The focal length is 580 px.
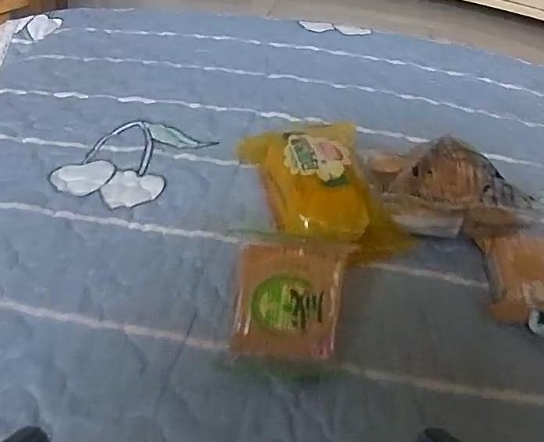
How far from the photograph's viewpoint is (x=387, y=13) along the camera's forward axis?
2.178 m

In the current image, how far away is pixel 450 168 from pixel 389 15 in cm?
209.3

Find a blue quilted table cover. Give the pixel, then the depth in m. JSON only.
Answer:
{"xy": [3, 297], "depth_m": 0.223}

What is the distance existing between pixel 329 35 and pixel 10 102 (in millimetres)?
258

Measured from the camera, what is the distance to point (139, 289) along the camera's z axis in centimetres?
23.4

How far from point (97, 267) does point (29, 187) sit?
75 mm

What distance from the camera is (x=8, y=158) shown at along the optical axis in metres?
0.303

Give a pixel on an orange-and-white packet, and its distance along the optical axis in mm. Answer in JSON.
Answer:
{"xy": [531, 269], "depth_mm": 238}

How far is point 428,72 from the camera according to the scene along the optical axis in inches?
17.05

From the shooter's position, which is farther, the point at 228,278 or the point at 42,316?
the point at 228,278

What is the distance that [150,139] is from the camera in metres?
0.324

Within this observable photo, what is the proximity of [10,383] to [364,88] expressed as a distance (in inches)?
11.91

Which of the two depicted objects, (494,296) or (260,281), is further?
(494,296)

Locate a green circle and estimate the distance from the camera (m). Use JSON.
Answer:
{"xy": [287, 307], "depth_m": 0.205}

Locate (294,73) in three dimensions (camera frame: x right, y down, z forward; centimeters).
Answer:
(1.6, -10.4, 40.6)

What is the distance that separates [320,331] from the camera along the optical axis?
0.671 ft

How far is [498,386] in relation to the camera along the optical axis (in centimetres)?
20.9

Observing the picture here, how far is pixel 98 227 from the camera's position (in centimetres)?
26.2

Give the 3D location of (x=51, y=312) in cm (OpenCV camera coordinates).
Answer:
(-8.7, 3.5, 21.9)

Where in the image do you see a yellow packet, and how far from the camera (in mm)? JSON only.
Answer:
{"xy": [316, 181], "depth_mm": 244}

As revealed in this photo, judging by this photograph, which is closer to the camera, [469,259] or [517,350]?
[517,350]
